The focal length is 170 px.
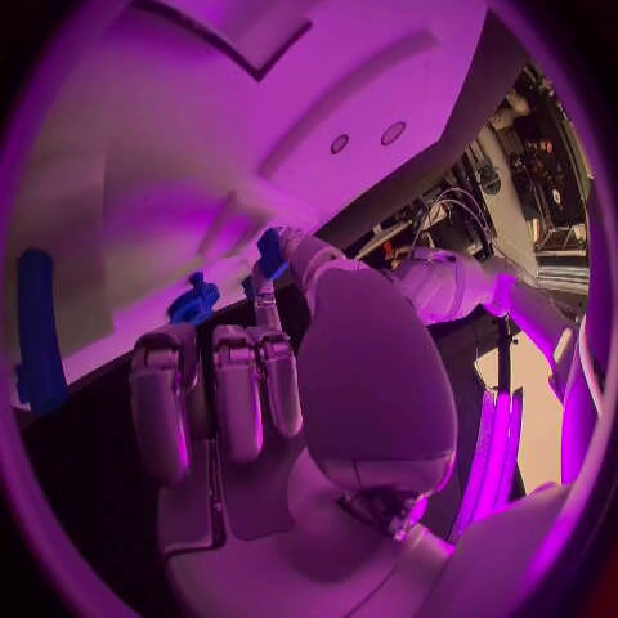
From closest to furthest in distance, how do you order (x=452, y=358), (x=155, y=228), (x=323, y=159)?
(x=155, y=228) < (x=323, y=159) < (x=452, y=358)

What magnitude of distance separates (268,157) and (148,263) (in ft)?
0.29

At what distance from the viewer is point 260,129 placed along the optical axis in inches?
2.35

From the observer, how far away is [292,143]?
7.4 cm

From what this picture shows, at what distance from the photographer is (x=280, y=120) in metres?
0.06

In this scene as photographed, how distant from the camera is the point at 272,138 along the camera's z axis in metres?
0.07

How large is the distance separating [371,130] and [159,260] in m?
0.15

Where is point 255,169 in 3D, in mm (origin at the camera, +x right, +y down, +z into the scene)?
(-26, -60, 80)

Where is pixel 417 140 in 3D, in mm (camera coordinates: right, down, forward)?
(115, -136, 123)

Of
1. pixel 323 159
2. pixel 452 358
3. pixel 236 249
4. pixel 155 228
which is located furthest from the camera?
pixel 452 358

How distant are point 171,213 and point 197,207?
1.4 centimetres

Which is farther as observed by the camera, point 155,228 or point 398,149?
point 398,149

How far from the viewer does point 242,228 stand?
0.12m

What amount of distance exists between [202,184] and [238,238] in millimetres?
57

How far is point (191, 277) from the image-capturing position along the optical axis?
134 mm

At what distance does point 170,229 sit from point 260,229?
7.1 cm

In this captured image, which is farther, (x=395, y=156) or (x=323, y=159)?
(x=395, y=156)

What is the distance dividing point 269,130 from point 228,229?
0.197ft

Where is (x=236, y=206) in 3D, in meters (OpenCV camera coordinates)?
(-0.040, -0.048, 0.092)

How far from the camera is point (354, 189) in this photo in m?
0.17

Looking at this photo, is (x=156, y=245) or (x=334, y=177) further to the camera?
(x=334, y=177)

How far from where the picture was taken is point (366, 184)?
172mm

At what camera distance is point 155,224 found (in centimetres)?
6.4
